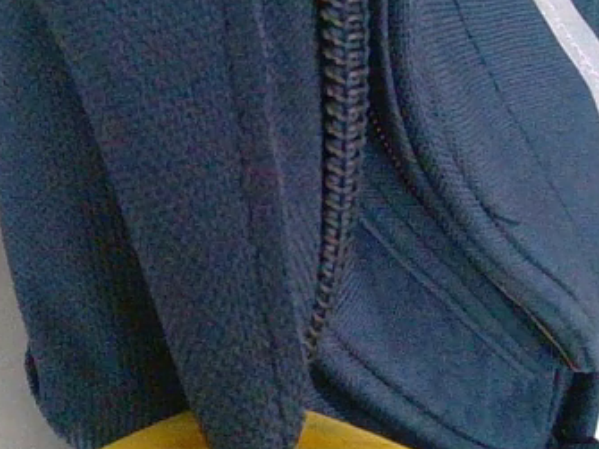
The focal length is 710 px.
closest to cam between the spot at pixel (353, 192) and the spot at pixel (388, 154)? the spot at pixel (353, 192)
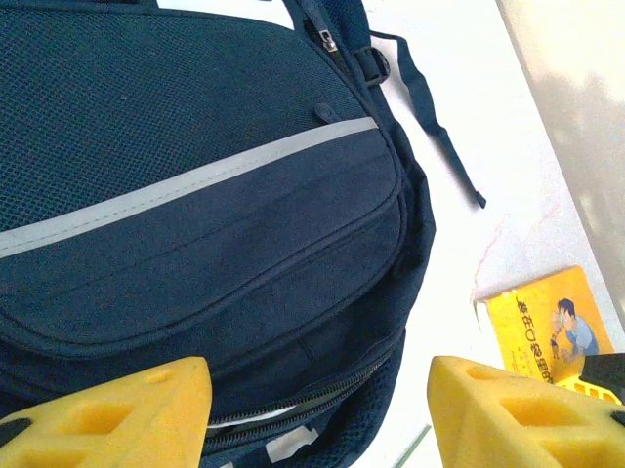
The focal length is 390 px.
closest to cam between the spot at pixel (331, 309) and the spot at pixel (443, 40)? the spot at pixel (331, 309)
